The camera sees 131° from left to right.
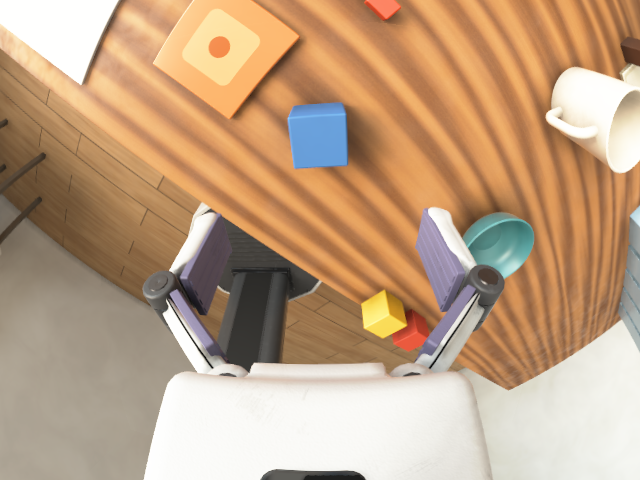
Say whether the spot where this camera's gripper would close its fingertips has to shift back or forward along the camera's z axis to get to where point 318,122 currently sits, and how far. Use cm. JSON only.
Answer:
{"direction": "forward", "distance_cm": 8.5}

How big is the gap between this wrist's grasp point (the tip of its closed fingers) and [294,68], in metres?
0.188

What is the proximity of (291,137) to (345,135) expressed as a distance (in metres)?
0.047

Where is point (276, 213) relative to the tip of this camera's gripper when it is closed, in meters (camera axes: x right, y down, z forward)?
(-0.055, -0.027, 0.205)

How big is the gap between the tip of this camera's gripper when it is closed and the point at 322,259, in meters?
0.255

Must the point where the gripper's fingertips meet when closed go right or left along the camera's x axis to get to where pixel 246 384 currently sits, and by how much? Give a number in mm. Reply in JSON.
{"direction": "left", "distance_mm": 17}

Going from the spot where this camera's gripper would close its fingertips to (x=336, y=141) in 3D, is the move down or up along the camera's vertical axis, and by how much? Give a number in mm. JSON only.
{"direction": "up", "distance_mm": 80}

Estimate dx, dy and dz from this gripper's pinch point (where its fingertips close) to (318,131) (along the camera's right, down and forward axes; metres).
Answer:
(-0.002, -0.087, 0.091)

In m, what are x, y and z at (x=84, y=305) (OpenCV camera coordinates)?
(-1.508, 0.419, 1.316)

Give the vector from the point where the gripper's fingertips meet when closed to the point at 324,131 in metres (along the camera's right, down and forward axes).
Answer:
(0.003, -0.087, 0.091)

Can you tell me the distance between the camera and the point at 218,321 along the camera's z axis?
176.0 cm

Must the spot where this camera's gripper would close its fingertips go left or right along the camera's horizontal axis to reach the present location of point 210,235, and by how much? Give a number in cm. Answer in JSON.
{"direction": "left", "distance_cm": 5.0}

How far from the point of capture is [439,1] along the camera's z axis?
0.180 metres

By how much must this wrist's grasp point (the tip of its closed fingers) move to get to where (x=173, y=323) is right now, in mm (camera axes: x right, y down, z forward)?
(-53, 35, -49)

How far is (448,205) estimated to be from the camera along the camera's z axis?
32.9cm

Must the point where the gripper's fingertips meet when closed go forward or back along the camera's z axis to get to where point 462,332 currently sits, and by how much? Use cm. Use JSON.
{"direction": "back", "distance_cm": 5.6}

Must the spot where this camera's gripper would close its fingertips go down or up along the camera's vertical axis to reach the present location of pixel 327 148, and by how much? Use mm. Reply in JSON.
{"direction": "up", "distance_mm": 75}

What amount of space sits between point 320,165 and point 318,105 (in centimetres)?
6.2

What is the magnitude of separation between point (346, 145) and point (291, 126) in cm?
5.0

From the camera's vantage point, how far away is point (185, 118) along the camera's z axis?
26.1cm
